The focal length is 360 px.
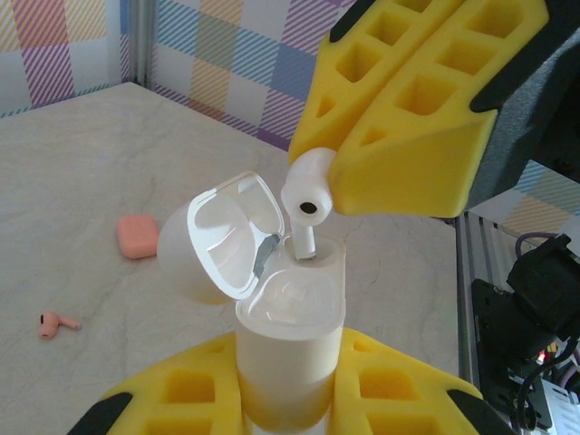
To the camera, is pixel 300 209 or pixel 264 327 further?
pixel 300 209

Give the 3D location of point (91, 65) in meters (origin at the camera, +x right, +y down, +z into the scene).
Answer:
(-0.368, -0.290, 0.668)

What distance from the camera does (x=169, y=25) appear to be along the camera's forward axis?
72.2cm

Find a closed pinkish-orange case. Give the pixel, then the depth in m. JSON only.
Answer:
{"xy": [137, 236], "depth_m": 0.391}

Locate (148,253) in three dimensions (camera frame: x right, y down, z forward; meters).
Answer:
(-0.151, 0.038, 0.392)

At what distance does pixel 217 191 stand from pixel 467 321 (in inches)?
18.65

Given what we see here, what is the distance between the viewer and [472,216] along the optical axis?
0.687m

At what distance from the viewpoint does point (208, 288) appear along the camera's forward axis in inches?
2.37

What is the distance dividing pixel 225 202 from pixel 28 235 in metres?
0.396

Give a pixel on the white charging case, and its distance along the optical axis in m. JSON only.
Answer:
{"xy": [292, 304], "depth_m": 0.070}

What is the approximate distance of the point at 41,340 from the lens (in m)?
0.299

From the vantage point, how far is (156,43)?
2.464ft

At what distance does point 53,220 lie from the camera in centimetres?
40.2

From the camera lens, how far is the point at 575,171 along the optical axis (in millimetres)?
115

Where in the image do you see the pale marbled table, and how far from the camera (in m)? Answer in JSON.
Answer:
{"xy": [82, 164], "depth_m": 0.491}

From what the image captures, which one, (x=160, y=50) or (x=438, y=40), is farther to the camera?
(x=160, y=50)

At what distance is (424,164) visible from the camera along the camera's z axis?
0.262ft

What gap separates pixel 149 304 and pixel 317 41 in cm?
53.5

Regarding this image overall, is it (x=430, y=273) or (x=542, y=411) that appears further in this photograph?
(x=430, y=273)

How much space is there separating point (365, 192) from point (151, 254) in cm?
35.4

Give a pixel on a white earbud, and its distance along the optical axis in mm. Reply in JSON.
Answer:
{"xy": [305, 193], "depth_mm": 82}
